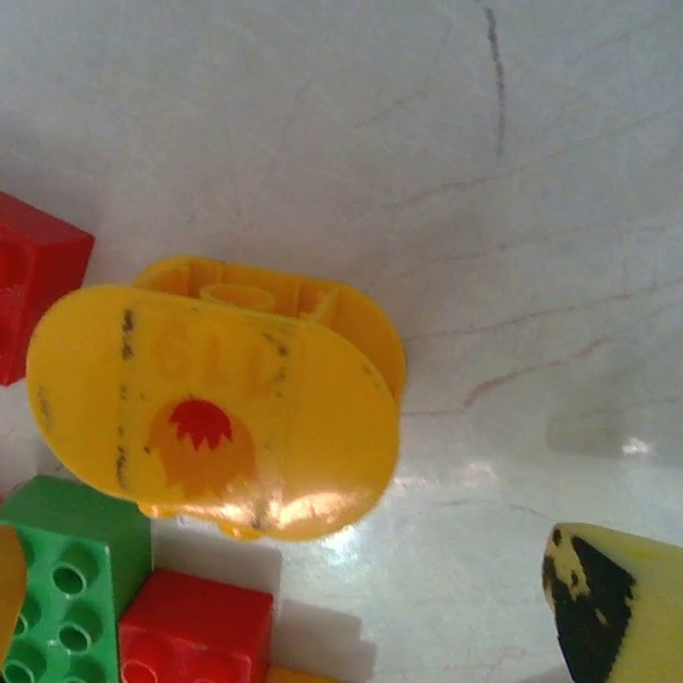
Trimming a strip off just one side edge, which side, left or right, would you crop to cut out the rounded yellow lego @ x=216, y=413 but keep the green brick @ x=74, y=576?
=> Right
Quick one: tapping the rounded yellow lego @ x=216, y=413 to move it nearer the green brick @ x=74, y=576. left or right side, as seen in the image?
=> Right
